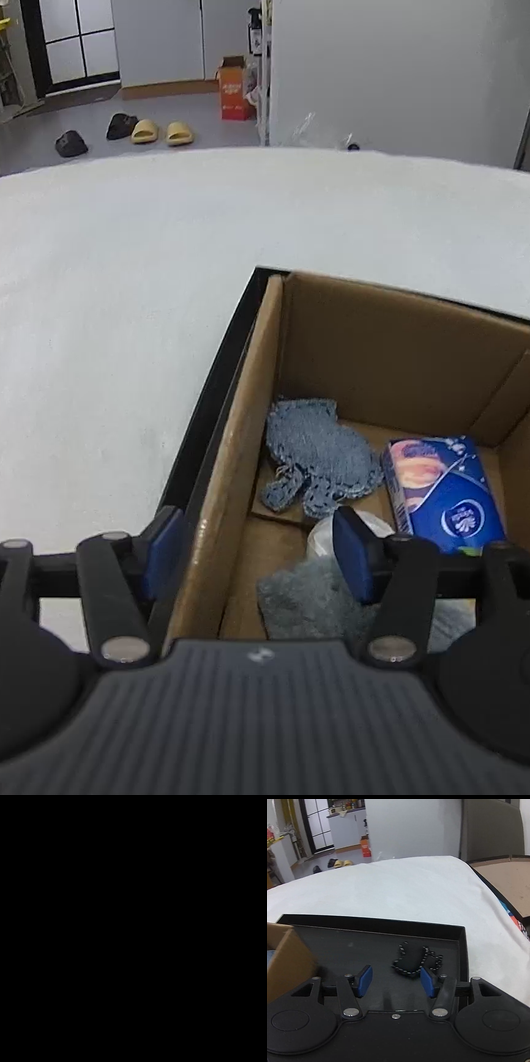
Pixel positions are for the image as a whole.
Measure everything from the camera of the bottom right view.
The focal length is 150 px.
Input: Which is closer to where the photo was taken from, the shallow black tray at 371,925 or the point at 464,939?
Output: the point at 464,939
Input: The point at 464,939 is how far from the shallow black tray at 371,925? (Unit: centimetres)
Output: approximately 14.8cm
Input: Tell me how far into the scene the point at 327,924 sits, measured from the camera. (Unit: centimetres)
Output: approximately 27.0cm
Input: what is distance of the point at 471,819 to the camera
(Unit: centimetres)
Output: approximately 44.0cm
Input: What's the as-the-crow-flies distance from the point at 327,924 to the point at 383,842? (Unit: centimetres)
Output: approximately 133.2cm
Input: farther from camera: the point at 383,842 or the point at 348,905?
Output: the point at 383,842
